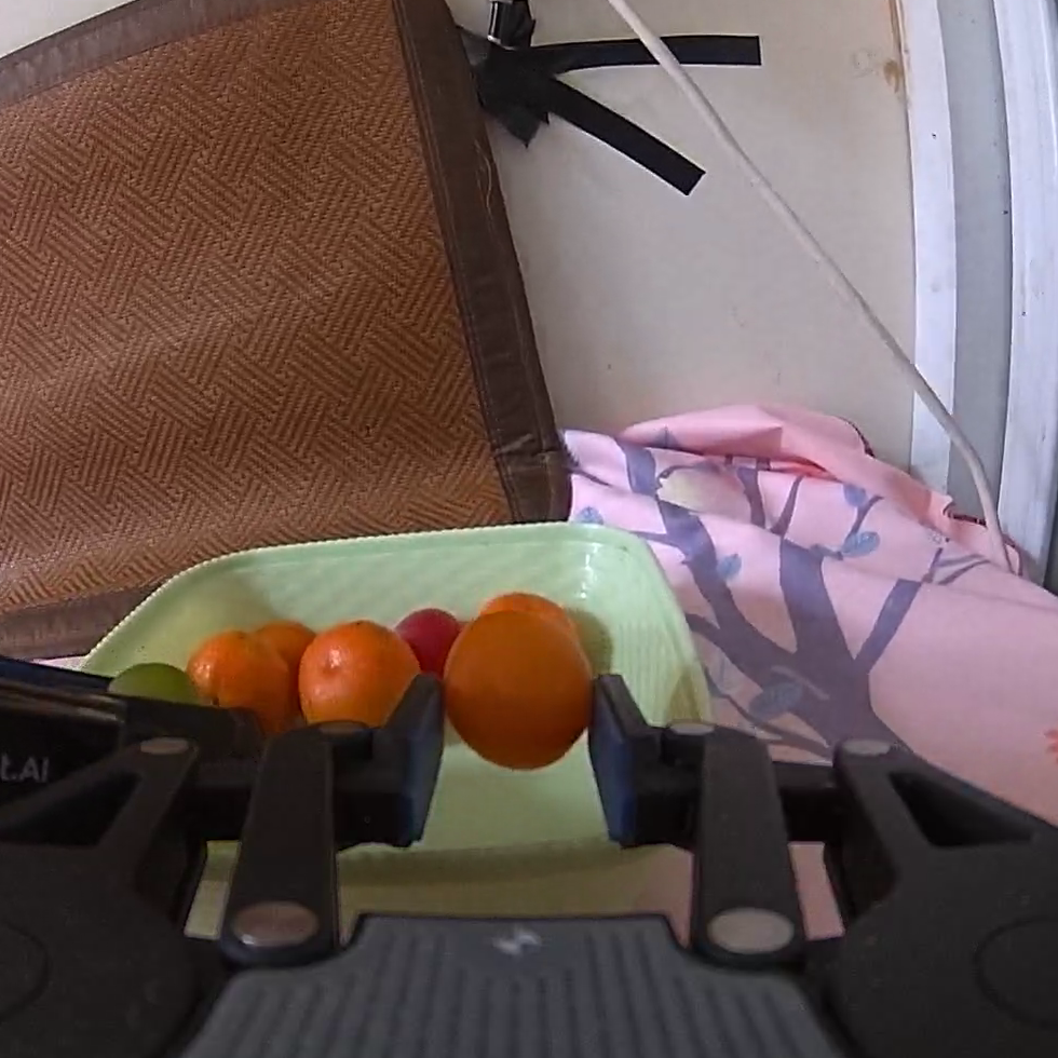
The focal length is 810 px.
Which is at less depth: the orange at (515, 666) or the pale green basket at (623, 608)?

orange

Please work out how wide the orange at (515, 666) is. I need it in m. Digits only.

0.024

